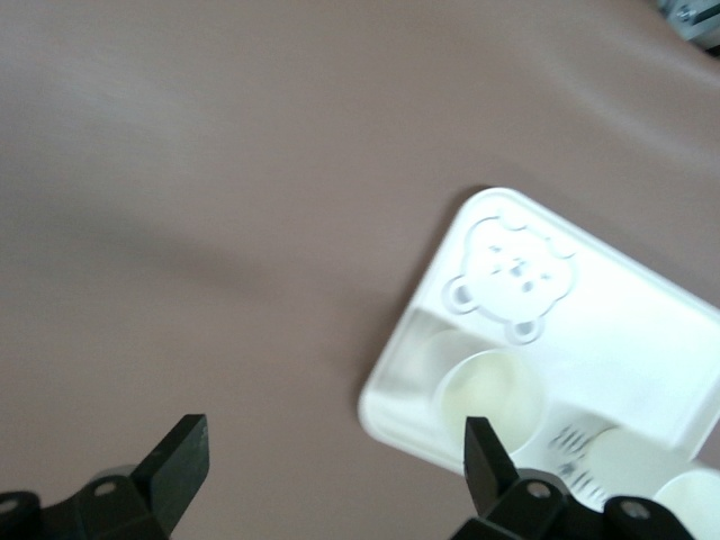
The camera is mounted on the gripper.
tray position in the image	column 608, row 326
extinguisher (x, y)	extinguisher not found
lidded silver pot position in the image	lidded silver pot not visible
Euclidean distance the surface at column 260, row 59 to the surface at column 493, row 520	31.3 cm
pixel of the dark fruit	no dark fruit visible
